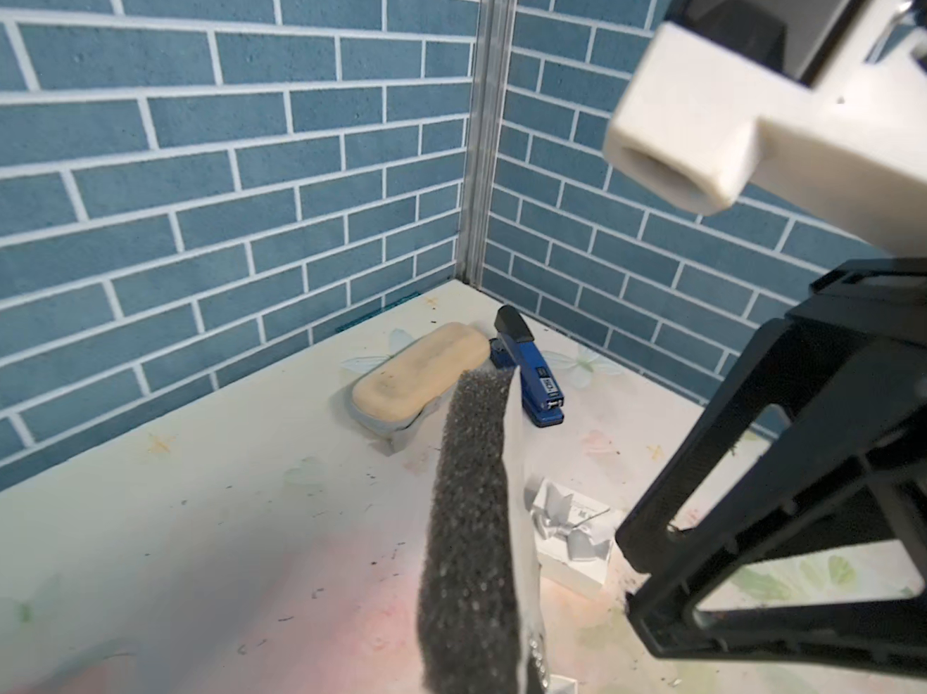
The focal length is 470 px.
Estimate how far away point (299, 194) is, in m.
0.511
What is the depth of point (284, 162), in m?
0.484
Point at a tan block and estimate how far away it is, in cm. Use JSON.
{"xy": [419, 380], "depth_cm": 47.4}
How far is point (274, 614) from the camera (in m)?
0.331
